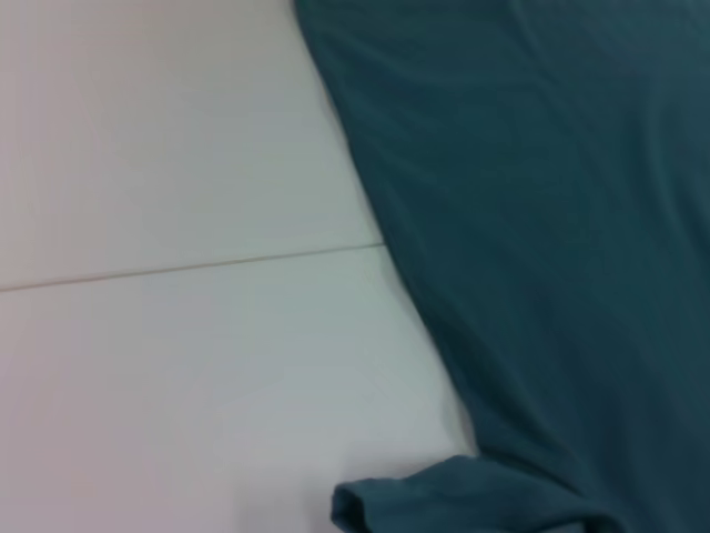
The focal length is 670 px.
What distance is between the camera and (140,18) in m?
0.50

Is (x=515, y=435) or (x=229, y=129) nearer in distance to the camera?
(x=515, y=435)

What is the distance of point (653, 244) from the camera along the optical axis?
38.3cm

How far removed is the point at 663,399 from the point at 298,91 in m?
0.29

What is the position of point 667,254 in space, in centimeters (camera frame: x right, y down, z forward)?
(17.7, -0.9, 37.9)

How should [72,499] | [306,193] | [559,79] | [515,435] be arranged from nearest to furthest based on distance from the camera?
1. [72,499]
2. [515,435]
3. [306,193]
4. [559,79]

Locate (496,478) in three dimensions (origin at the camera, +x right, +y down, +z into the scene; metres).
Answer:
(0.059, 0.083, 0.271)

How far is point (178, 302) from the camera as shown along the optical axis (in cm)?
31.9

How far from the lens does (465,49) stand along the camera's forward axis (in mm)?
521

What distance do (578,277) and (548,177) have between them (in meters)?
0.09

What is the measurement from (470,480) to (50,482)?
160 millimetres

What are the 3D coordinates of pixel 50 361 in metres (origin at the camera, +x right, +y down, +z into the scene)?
(-0.126, 0.039, 0.290)

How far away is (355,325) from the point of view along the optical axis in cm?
32.1

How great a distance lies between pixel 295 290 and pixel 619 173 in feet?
0.75

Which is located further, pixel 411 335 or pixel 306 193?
pixel 306 193

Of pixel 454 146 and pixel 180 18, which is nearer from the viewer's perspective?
pixel 454 146

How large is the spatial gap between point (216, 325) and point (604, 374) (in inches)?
7.08

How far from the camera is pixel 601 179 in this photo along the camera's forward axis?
422mm

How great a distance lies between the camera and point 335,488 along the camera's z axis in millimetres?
255

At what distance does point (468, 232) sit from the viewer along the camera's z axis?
0.37 metres

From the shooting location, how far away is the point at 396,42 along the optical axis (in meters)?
0.52

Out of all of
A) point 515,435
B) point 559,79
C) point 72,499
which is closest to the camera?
point 72,499

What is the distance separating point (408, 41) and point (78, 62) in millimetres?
238
